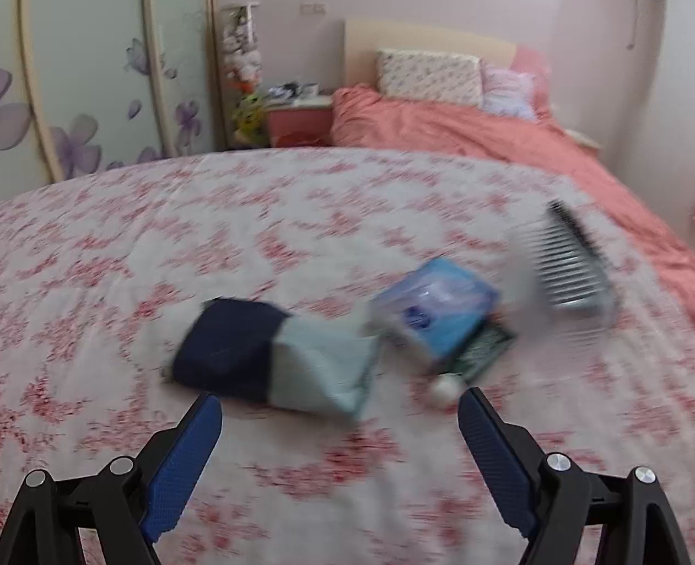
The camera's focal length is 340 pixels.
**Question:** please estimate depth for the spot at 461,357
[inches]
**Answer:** Approximately 7.0 inches.

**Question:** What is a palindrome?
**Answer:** A palindrome is a word or phrase that reads the same forwards and backwards, such as "level".

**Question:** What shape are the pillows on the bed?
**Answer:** Roughly rectangular

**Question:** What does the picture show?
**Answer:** It shows a robot gripper above a few small items on a floral cloth, with a bedroom in the background.

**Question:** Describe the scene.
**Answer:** A two-fingered gripper reaches over a surface covered in white cloth with a red floral pattern. On the cloth are a navy and pale-blue packet, a blue box-like item, a small dark item with a white rounded end, and a blurry clear ridged object. Behind it is a bedroom with a coral-covered bed, pillows, a nightstand and sliding doors decorated with purple flowers.

